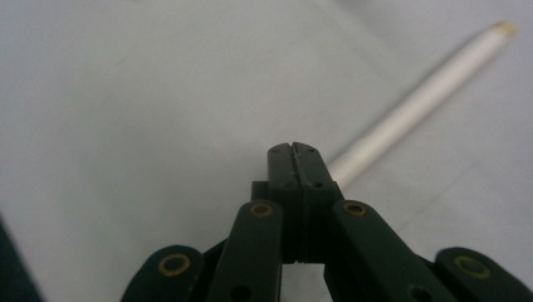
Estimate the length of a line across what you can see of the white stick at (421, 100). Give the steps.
True size ≈ 1.3 cm
Opposite edges: (413, 90), (430, 110)
Size in pixels = √((430 - 413)² + (110 - 90)²) = 26 px
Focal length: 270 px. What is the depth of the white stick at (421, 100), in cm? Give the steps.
Distance = focal length · true size / size in pixels = 270 · 1.3 / 26 = 13.5 cm
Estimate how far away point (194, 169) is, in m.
0.139
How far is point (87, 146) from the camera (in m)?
0.146
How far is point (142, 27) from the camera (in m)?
0.158
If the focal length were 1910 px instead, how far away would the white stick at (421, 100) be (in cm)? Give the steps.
Distance = focal length · true size / size in pixels = 1910 · 1.3 / 26 = 95.5 cm
